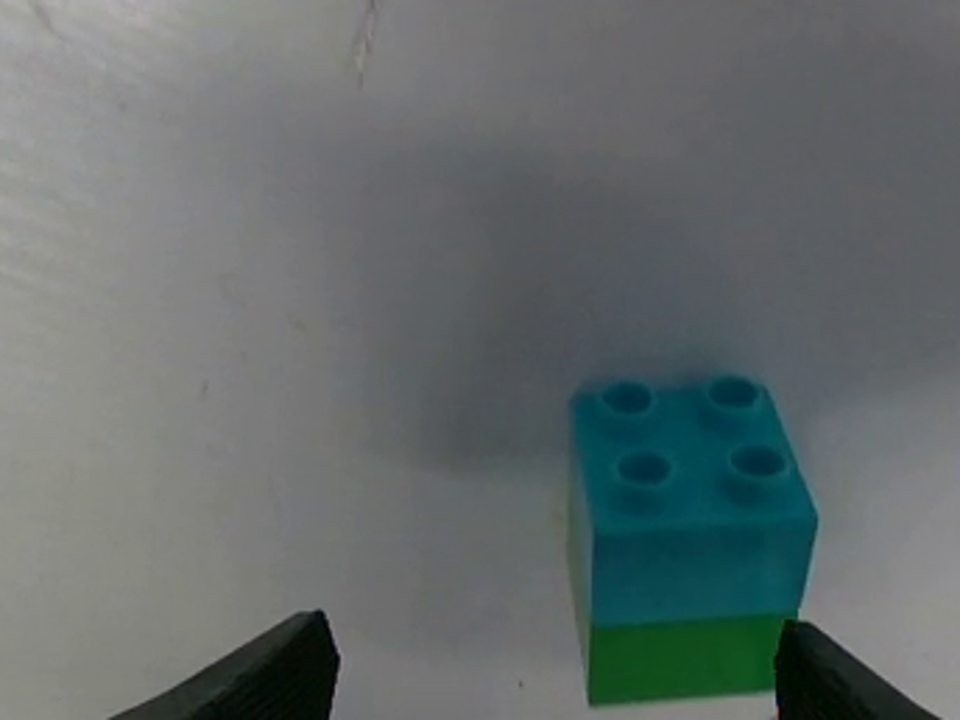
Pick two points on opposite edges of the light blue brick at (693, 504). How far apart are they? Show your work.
Physical span ≈ 3.5 cm
Edges: (688, 386), (698, 617)
Apparent span = √((698 − 688)² + (617 − 386)²) = 231 px
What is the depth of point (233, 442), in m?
0.17
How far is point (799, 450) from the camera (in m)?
0.18
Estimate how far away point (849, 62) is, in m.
0.14
